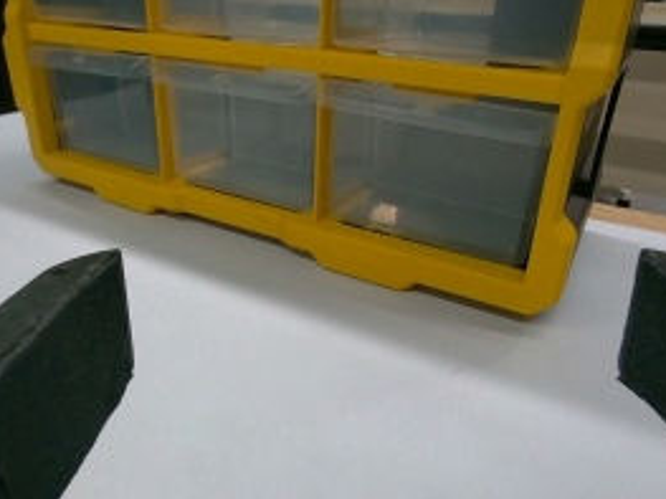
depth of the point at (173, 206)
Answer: Depth: 36.6 cm.
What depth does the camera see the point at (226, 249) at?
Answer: 33.6 cm.
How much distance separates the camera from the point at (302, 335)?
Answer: The point at (302, 335) sits about 26.0 cm away.
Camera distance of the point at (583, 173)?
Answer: 26.4 cm from the camera.
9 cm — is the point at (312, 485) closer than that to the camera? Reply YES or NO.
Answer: NO
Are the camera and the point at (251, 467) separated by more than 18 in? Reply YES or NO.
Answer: NO
